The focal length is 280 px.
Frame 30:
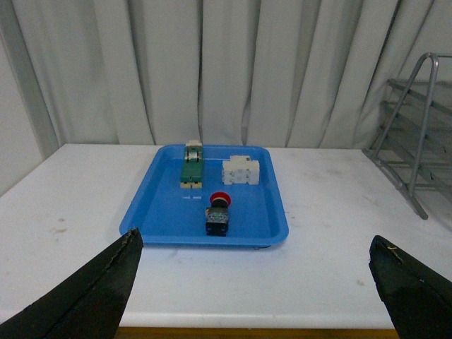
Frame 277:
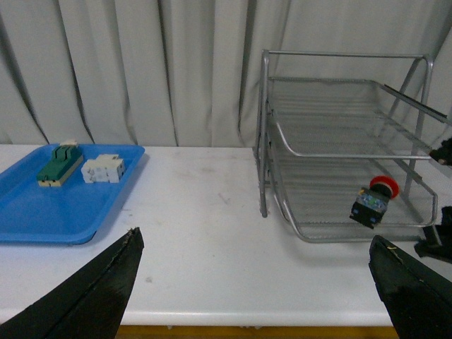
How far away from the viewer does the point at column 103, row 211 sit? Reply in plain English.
Looks like 47.8cm.
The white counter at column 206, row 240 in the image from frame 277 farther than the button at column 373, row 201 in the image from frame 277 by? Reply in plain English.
12.3cm, approximately.
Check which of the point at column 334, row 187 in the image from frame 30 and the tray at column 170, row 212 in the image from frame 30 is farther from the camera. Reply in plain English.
The more distant is the point at column 334, row 187 in the image from frame 30.
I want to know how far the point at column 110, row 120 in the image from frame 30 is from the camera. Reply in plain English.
The camera is 70.1cm from the point at column 110, row 120 in the image from frame 30.
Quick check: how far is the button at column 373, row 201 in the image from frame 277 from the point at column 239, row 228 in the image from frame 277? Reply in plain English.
22.5cm or so.
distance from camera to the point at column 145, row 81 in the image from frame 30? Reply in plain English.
I'd say 64.0cm.
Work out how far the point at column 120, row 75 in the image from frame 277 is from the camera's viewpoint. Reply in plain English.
62.8cm.
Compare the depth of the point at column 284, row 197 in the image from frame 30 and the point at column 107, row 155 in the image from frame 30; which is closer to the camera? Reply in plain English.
The point at column 284, row 197 in the image from frame 30 is the nearer one.
